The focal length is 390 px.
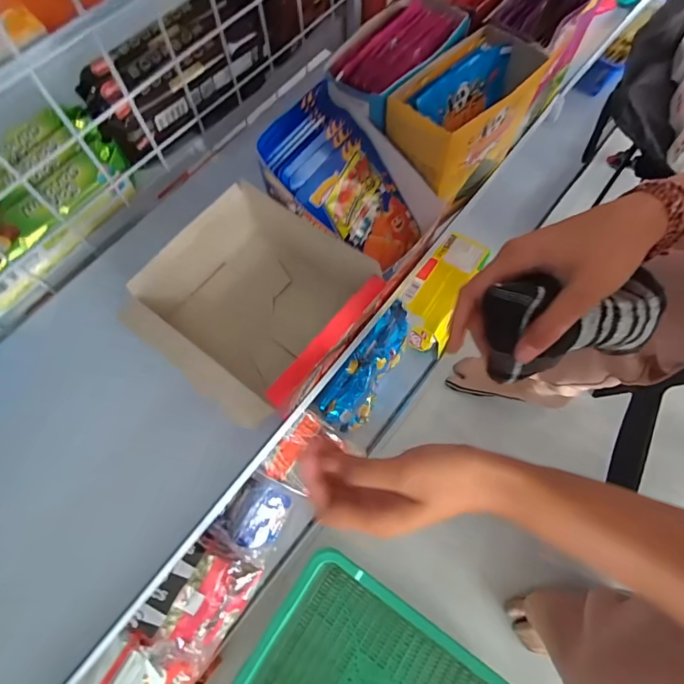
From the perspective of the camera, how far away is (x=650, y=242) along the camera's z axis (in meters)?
0.239

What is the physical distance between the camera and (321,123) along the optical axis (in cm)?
34.6

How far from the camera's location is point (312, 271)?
15.94 inches

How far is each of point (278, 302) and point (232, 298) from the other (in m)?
0.047

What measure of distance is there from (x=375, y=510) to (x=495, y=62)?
0.392 meters

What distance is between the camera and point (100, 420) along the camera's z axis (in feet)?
1.795

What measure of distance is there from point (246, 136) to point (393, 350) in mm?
355

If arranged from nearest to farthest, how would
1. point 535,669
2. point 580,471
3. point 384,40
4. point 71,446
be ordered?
point 384,40, point 71,446, point 535,669, point 580,471

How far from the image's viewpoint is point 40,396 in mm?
517

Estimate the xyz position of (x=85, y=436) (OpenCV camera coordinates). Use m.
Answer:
(-0.348, 0.128, 0.535)

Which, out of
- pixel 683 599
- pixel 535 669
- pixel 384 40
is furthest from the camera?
pixel 535 669

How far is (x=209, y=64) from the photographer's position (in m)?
0.429

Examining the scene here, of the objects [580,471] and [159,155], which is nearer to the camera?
[159,155]

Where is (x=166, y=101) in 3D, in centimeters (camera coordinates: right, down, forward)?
(-18.8, -25.7, 42.3)

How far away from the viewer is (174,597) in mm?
438

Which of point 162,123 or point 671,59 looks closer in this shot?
point 162,123

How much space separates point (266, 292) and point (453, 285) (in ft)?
1.347

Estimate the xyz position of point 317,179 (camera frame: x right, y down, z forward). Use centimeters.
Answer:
(-2.1, -14.0, 34.1)

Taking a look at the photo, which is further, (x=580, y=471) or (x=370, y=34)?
(x=580, y=471)

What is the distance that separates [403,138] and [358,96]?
0.167 feet

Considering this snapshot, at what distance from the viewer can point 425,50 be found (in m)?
0.357

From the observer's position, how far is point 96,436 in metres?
0.541

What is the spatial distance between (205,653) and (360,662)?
33.9cm
